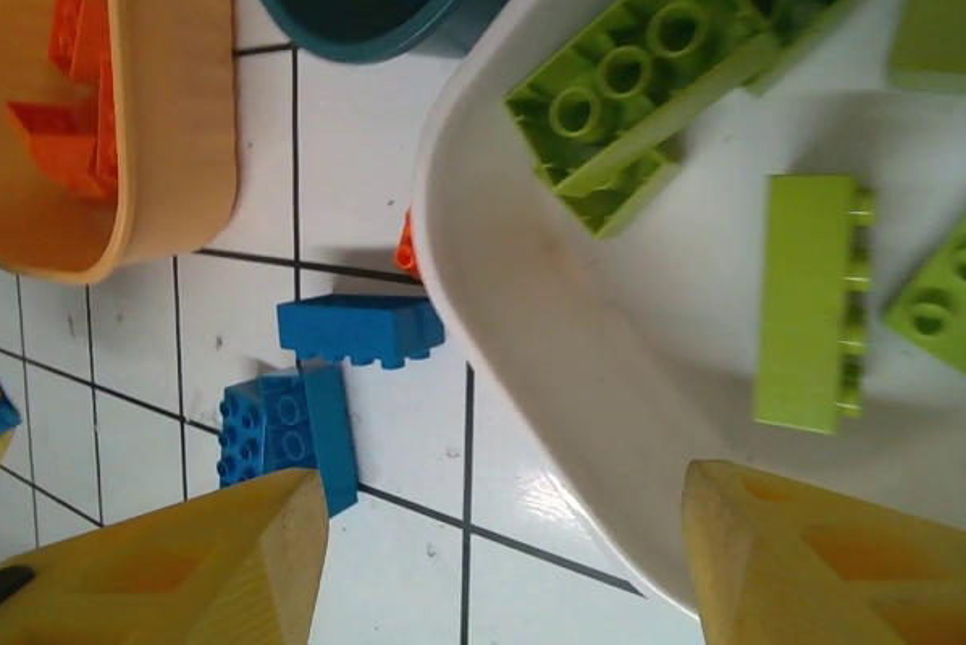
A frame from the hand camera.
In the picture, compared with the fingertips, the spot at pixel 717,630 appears lower.
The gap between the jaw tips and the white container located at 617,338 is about 13.4 cm.
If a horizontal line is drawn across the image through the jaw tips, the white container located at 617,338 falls above it.
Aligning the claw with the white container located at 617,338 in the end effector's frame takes 4.2 cm to the right and 4.9 cm down.
